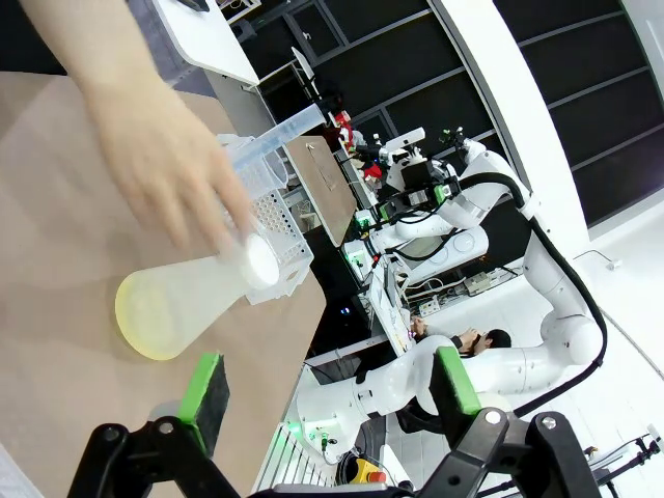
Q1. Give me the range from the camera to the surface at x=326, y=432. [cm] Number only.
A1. 81.3

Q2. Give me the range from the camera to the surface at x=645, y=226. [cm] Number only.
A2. 374.0

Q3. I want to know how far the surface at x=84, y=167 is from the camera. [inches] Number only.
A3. 14.7

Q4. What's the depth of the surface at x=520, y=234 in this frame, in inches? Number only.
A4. 175.2

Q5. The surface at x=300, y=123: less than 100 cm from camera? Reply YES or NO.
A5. YES

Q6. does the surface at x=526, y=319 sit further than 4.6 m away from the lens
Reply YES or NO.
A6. NO

